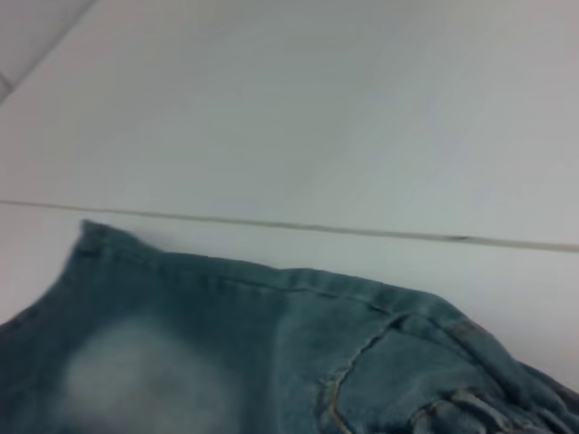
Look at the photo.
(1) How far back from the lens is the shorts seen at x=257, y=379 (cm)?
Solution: Depth: 41.2 cm.
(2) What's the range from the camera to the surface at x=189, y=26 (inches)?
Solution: 32.2 in or so.
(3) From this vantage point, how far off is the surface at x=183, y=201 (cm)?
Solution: Approximately 58.2 cm.
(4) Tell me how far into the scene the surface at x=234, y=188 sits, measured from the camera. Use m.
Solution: The camera is 0.563 m from the surface at x=234, y=188.
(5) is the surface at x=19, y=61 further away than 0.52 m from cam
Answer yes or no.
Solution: Yes.
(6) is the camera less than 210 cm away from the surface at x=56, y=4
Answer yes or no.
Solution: Yes.
